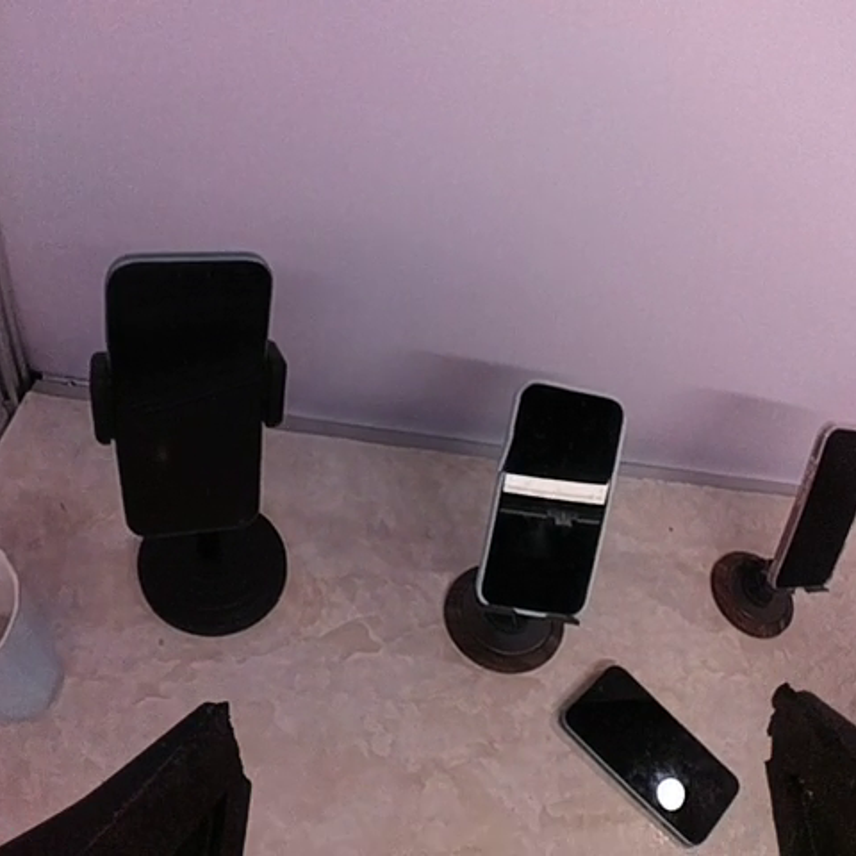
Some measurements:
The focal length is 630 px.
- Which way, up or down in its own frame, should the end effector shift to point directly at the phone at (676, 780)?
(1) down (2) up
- (1)
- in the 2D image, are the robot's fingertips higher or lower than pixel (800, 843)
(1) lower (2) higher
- (2)
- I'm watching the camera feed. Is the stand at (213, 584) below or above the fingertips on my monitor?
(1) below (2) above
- (2)
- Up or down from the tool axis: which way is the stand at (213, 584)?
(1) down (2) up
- (1)
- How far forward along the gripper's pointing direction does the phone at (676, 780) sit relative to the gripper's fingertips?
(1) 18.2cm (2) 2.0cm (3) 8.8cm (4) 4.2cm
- (1)
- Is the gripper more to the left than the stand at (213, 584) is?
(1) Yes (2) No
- (2)
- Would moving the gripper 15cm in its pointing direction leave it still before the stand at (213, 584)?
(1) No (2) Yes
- (2)
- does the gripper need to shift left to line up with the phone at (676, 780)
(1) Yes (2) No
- (2)
